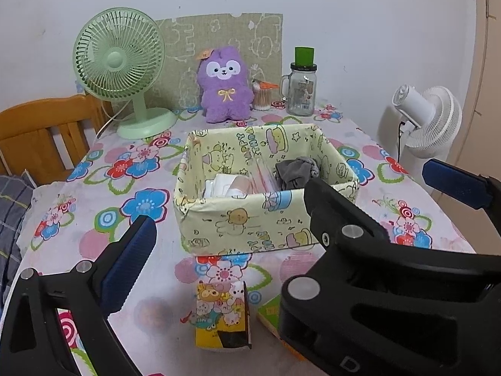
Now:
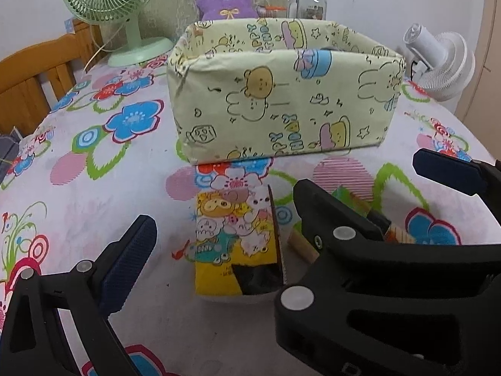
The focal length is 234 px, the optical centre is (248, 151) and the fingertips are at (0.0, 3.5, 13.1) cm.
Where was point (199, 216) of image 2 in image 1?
[198, 300]
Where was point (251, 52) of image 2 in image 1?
[231, 198]
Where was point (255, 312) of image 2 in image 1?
[233, 357]
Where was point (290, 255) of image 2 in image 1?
[256, 324]
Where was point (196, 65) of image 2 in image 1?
[194, 207]
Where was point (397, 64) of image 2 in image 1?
[351, 188]
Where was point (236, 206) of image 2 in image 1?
[222, 294]
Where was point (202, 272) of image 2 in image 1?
[199, 333]
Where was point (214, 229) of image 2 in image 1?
[207, 309]
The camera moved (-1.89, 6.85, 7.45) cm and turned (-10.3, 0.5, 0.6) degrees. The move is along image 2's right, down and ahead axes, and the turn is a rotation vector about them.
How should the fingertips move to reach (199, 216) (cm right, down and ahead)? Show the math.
In image 1: (198, 300)
Lens distortion: too large to triangulate
Depth ≈ 14.0 cm
Right of the camera ≈ -3.1 cm
Down from the camera ≈ 4.1 cm
From the fingertips = (right, down, depth) − fingertips = (-3.1, 4.1, 14.0) − (0.0, 3.5, 13.1) = (-3.1, 0.6, 0.9) cm
Between the fingers? maybe
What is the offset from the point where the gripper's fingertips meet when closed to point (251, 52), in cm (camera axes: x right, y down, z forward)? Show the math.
In image 1: (231, 198)
Lens distortion: small
With the camera's turn undone = (231, 198) rotated by (10.3, -0.5, -0.6) degrees = (230, 156)
Disparity in y = 156 − 52 = 104 px
Pixels from centre = 156 − 151 = 5 px
Depth = (focal length × move down − pixels from centre × move ahead) ÷ disparity = (234 × 6.85 − 5 × 7.45) ÷ 104 = (1602.9 − 37.25) ÷ 104 = 1565.65 ÷ 104 = 15.1 cm
Right of the camera ≈ 0.2 cm
Down from the camera ≈ -6.8 cm
From the fingertips = (right, down, depth) − fingertips = (0.2, -6.8, 15.1) − (0.0, 3.5, 13.1) = (0.2, -10.3, 2.0) cm
Between the fingers? no
